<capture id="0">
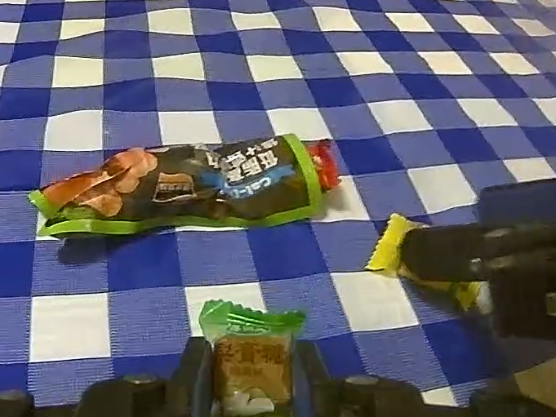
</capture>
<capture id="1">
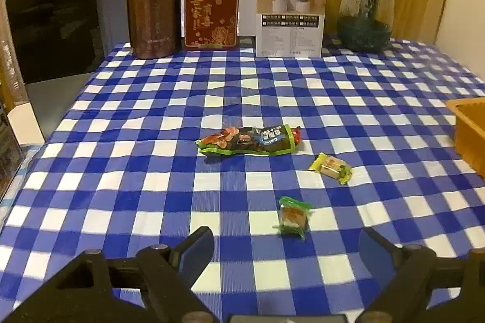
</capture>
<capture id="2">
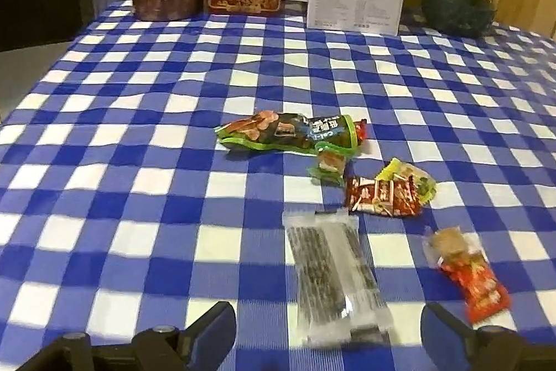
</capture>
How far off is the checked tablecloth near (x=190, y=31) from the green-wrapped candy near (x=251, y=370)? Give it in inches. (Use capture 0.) 10.2
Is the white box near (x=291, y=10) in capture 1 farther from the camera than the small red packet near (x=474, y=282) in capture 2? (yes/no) Yes.
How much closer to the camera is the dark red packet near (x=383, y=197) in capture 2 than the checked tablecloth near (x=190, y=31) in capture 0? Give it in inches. 2.7
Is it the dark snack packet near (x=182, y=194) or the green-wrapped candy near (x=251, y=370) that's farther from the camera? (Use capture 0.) dark snack packet
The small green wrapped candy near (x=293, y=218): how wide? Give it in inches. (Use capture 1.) 1.1
